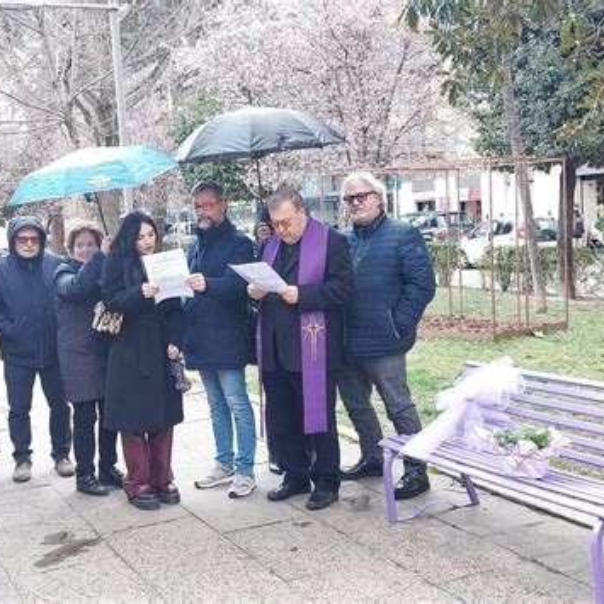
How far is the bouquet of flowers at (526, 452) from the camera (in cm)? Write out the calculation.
Edge pixels: (494, 442), (568, 442)
Real size ≈ 31.9 cm
Size in the image = 568 − 494 = 74 px
Focal length ≈ 880 px
Depth = focal length × real size / size in the image = 880 × 31.9 / 74 = 379.4 cm
